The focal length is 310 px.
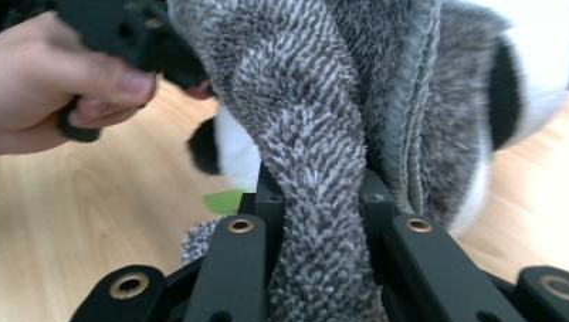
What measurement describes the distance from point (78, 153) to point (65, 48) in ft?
0.67

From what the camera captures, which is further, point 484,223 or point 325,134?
point 484,223

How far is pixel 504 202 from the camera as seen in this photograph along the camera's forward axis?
0.25 metres

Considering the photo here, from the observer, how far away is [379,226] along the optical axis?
7.7 centimetres

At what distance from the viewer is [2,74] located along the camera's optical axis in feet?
0.50

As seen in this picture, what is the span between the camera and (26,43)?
0.15 meters

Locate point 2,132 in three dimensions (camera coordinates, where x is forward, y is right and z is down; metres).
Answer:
(0.176, -0.162, -0.016)

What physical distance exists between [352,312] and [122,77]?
0.14m

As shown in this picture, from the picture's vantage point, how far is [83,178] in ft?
0.95

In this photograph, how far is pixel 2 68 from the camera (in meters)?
0.15

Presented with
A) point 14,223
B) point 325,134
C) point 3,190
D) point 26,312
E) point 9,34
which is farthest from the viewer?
point 3,190

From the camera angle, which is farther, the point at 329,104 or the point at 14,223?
the point at 14,223

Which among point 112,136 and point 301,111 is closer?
point 301,111

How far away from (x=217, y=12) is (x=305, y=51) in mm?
26

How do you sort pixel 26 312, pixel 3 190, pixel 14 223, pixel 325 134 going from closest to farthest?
pixel 325 134 → pixel 26 312 → pixel 14 223 → pixel 3 190

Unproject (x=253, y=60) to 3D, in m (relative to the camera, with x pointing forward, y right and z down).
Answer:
(0.081, -0.008, -0.027)

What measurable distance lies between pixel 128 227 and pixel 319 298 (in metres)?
0.23

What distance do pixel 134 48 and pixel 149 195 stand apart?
17.5 centimetres

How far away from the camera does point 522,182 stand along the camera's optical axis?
0.855 ft

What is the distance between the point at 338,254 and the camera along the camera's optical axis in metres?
0.07

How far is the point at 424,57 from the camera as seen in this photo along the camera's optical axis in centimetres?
8.2

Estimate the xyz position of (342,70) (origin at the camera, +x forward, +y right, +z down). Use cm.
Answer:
(8.2, 1.6, -2.4)
